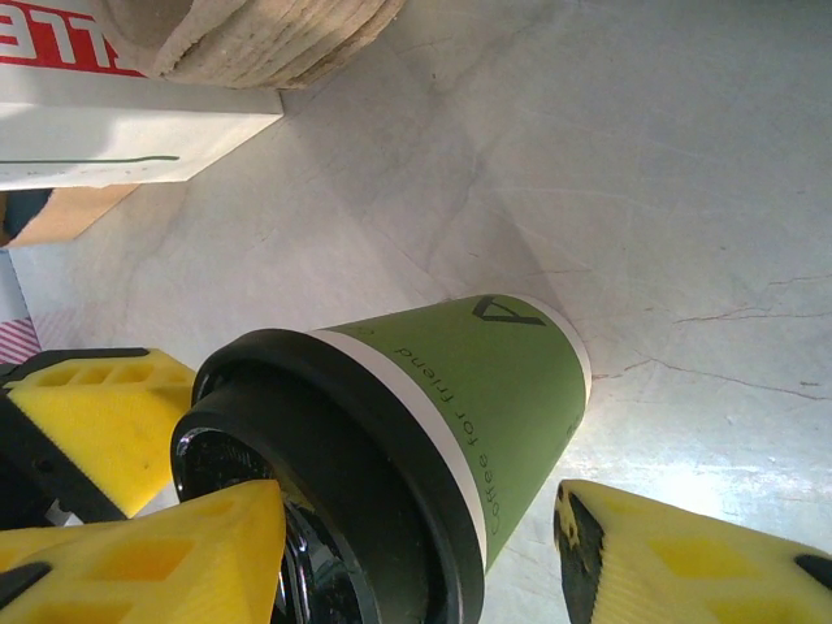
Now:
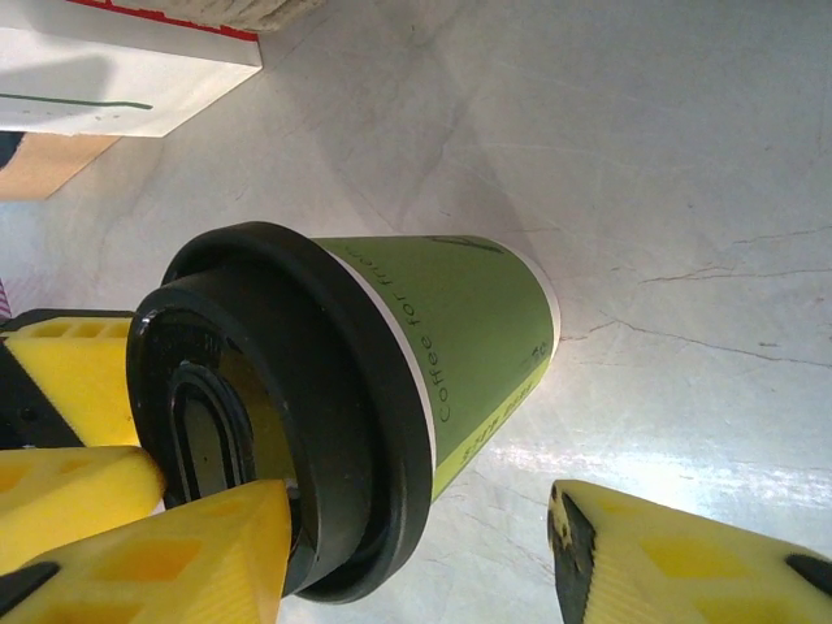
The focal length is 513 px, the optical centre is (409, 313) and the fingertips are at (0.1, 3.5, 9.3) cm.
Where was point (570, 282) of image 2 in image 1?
[602, 322]
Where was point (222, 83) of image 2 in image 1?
[245, 132]
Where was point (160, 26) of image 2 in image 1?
[187, 90]
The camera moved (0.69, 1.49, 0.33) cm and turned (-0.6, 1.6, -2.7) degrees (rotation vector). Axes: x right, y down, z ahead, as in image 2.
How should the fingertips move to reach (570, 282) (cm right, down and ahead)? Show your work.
Match in image 1: (602, 322)
Lens distortion: small
Without the rotation = (602, 322) rotated by (0.6, -1.6, 2.7) degrees = (585, 325)
Shift in y = 325 − 282 = 43 px
Pixels from centre = 325 − 313 = 12 px
Depth = (focal length × move down − pixels from centre × move ahead) ÷ shift = (513 × 1.49 − 12 × 0.33) ÷ 43 = (764.37 − 3.96) ÷ 43 = 760.41 ÷ 43 = 17.7 cm
Right of the camera = (x − centre x) × depth ÷ focal length = (570 − 409) × 17.7 ÷ 513 = 5.6 cm
Down from the camera = (y − centre y) × depth ÷ focal length = (282 − 313) × 17.7 ÷ 513 = -1.1 cm
From the fingertips = (right, down, depth) − fingertips = (5.6, -1.1, 17.7) − (0.1, 3.5, 9.3) = (5.5, -4.6, 8.4) cm
Between the fingers? no
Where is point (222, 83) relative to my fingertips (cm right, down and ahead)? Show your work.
Match in image 1: (245, 132)
Lens distortion: small
Without the rotation = (245, 132) rotated by (0.6, -1.6, 2.7) degrees = (237, 116)
Shift in y = 116 − 83 = 33 px
Pixels from centre = 116 − 313 = -197 px
Depth = (focal length × move down − pixels from centre × move ahead) ÷ shift = (513 × 1.49 − (-197) × 0.33) ÷ 33 = (764.37 − (-65.01)) ÷ 33 = 829.38 ÷ 33 = 25.1 cm
Right of the camera ≈ -9.3 cm
Down from the camera ≈ -11.4 cm
From the fingertips = (right, down, depth) − fingertips = (-9.3, -11.4, 25.1) − (0.1, 3.5, 9.3) = (-9.4, -14.9, 15.8) cm
Between the fingers? no
